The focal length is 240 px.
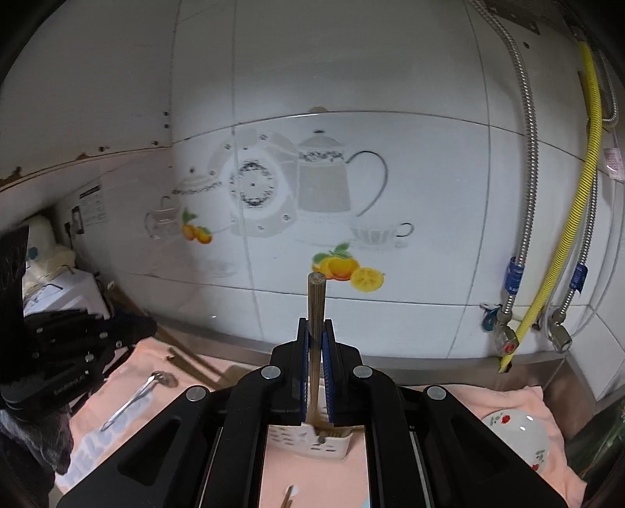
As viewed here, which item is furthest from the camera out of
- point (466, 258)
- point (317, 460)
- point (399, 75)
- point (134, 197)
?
point (134, 197)

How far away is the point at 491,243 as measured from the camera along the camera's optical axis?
0.835 ft

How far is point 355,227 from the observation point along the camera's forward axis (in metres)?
0.297

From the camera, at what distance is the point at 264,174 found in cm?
29.6

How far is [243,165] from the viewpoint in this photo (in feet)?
0.972

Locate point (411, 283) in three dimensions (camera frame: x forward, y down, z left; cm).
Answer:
(31.0, 2.5, -13.7)

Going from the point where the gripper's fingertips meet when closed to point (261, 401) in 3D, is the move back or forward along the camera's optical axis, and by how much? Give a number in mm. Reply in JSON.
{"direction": "back", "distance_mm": 65}

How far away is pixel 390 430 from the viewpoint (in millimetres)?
51

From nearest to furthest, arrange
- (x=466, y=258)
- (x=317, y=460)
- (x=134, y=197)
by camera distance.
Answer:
(x=466, y=258)
(x=317, y=460)
(x=134, y=197)

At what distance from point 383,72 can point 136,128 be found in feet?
1.098

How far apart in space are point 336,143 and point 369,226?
11.1 centimetres

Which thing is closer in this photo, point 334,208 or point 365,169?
point 365,169

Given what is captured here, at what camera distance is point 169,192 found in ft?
1.124

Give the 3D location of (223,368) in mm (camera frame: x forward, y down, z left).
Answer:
(429, 206, 177)

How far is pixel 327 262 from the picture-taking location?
328mm

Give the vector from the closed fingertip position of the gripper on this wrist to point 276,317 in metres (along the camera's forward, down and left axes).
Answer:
(0.265, 0.049, 0.060)

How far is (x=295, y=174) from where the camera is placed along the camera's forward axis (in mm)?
287

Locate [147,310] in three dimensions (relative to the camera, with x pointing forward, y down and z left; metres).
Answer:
(0.506, 0.116, 0.422)

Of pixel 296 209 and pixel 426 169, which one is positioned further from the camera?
pixel 296 209

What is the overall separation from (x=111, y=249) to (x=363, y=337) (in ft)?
2.040

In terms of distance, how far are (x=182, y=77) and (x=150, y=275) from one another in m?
0.404

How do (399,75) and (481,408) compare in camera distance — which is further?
(481,408)

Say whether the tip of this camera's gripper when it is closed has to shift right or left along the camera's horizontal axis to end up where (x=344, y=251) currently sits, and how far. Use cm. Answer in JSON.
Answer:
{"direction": "right", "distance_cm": 4.2}

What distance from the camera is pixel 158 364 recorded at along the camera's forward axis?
1.551 feet

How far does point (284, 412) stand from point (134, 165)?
1.611ft

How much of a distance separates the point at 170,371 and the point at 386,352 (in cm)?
47.8

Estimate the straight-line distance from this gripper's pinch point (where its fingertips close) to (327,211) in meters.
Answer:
0.200
